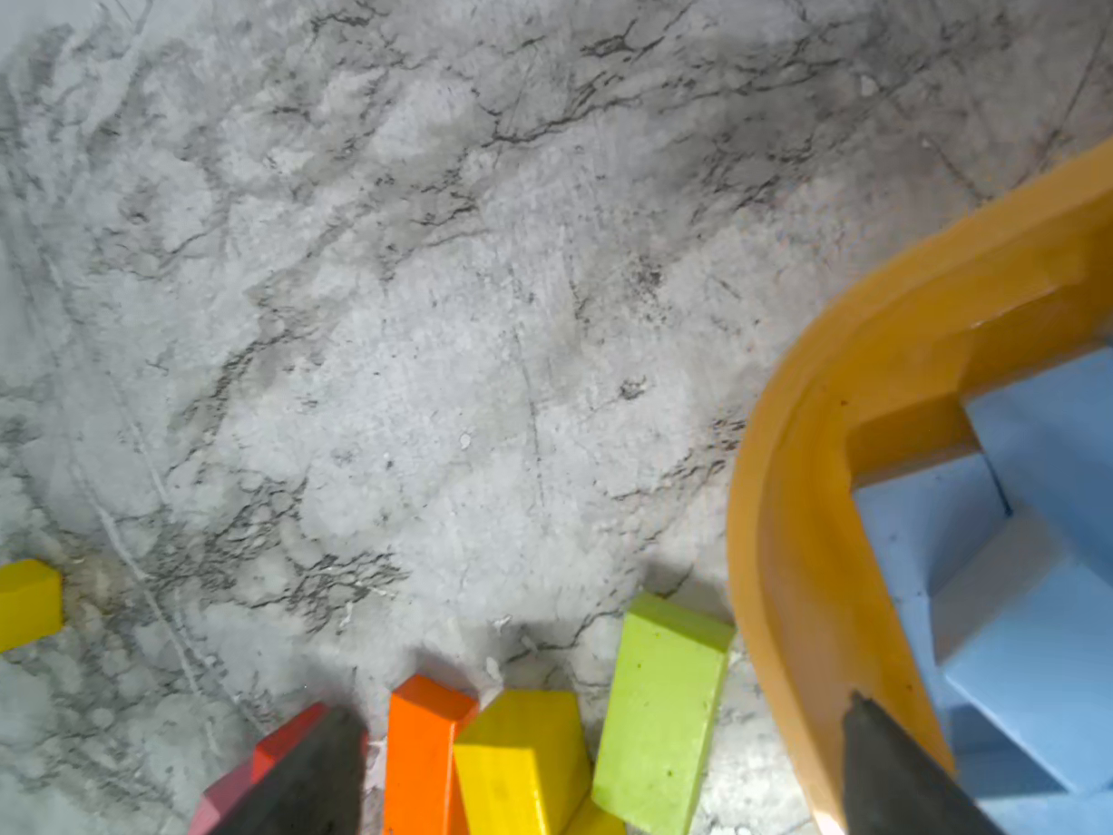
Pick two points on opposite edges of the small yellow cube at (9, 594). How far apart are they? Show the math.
Real span ~ 3.9 cm
Edge pixels: (1, 567), (25, 643)
Apparent span = sqrt((25 - 1)**2 + (643 - 567)**2) = 80 px
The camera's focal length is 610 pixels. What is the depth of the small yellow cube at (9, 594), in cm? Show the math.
Depth = focal length * real span / apparent span = 610 * 3.9 / 80 = 29.7 cm
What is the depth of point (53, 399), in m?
0.317
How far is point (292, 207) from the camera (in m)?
0.236
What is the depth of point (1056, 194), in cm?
8.4
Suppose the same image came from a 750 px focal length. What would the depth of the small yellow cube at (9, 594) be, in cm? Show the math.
Depth = focal length * real span / apparent span = 750 * 3.9 / 80 = 36.6 cm
